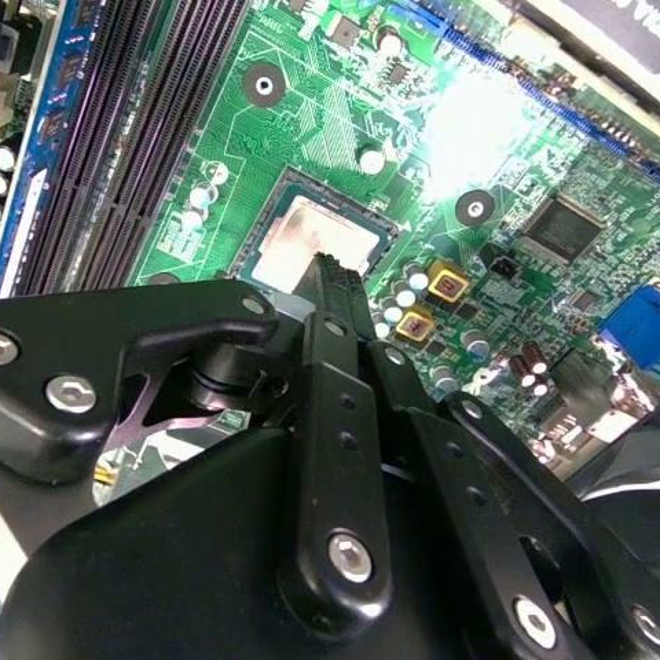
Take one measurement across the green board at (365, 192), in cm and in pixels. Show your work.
Real size ≈ 15.3 cm
Endpoints: (204, 119), (613, 306)
Size in the image = √((613 - 204)² + (306 - 119)²) = 450 px
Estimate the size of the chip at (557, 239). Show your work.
Real size ≈ 1.7 cm
Endpoints: (547, 257), (575, 209)
Size in the image = √((575 - 547)² + (257 - 209)²) = 56 px
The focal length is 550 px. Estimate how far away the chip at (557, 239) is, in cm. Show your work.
Depth = focal length × real size / size in the image = 550 × 1.7 / 56 = 16.7 cm
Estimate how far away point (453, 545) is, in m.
0.076
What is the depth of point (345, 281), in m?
0.159
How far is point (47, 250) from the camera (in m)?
0.177
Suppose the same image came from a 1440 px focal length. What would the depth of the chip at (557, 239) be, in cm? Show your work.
Depth = focal length × real size / size in the image = 1440 × 1.7 / 56 = 43.7 cm
